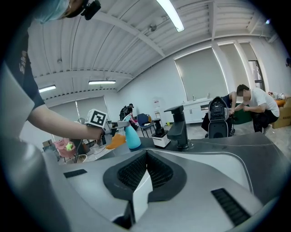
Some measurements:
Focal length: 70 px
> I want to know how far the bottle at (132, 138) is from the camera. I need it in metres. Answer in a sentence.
The bottle at (132, 138) lies at roughly 0.41 metres from the camera.
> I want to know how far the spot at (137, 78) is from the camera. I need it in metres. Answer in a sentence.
The spot at (137, 78) lies at roughly 3.43 metres from the camera.
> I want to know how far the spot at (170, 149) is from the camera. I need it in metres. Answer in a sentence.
The spot at (170, 149) lies at roughly 0.30 metres from the camera.
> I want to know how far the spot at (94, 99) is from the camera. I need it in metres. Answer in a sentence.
The spot at (94, 99) lies at roughly 3.56 metres from the camera.
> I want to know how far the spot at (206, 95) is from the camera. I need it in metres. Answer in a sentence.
The spot at (206, 95) lies at roughly 1.93 metres from the camera.
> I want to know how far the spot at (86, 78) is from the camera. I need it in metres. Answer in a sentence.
The spot at (86, 78) lies at roughly 2.18 metres from the camera.
